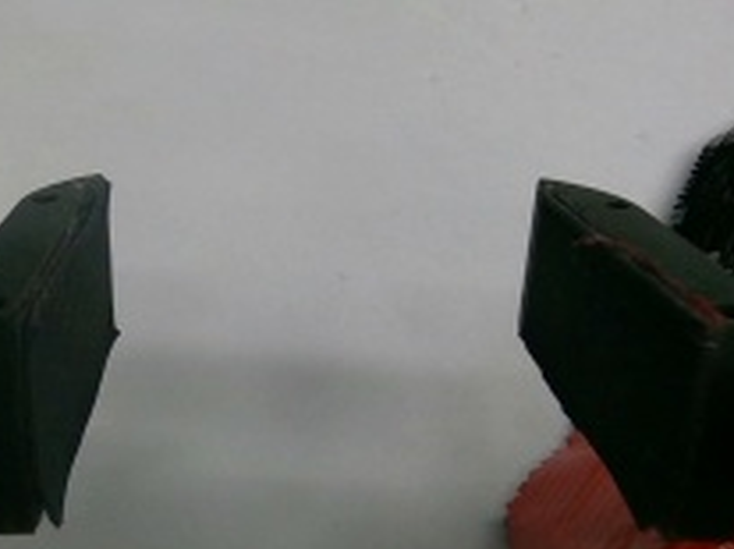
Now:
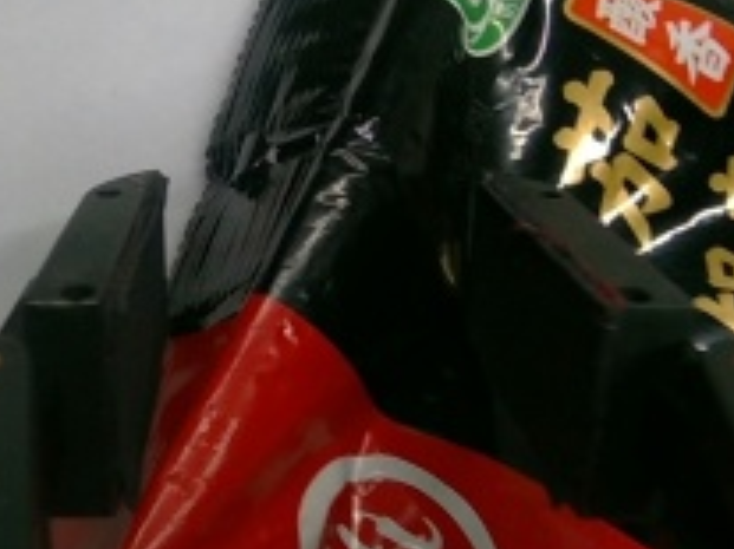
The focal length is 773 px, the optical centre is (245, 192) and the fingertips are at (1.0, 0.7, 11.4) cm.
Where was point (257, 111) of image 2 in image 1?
[721, 242]
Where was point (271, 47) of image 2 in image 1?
[717, 199]
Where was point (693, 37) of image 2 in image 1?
out of view
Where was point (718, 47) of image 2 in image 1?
out of view
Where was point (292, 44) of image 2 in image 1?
out of view
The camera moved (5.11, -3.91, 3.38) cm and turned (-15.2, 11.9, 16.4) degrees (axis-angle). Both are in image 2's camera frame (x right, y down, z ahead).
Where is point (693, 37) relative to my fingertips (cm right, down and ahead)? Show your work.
In image 1: out of view, so can't triangulate
Estimated depth ~ 12.1 cm
Right of the camera = (x - centre x) * depth / focal length = (693 - 245) * 12.1 / 773 = 7.0 cm
Down from the camera = (y - centre y) * depth / focal length = (37 - 192) * 12.1 / 773 = -2.4 cm
From the fingertips = (right, down, depth) - fingertips = (7.0, -2.4, 12.1) - (1.0, 0.7, 11.4) = (6.0, -3.1, 0.7) cm
If I closed now, would that point be between the fingertips? no
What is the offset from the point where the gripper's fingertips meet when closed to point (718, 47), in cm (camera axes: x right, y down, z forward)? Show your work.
In image 1: out of view, so can't triangulate
Estimated depth ~ 12.2 cm
Right of the camera = (x - centre x) * depth / focal length = (718 - 245) * 12.2 / 773 = 7.5 cm
Down from the camera = (y - centre y) * depth / focal length = (47 - 192) * 12.2 / 773 = -2.3 cm
From the fingertips = (right, down, depth) - fingertips = (7.5, -2.3, 12.2) - (1.0, 0.7, 11.4) = (6.5, -3.0, 0.8) cm
If I closed now, would that point be between the fingertips? no
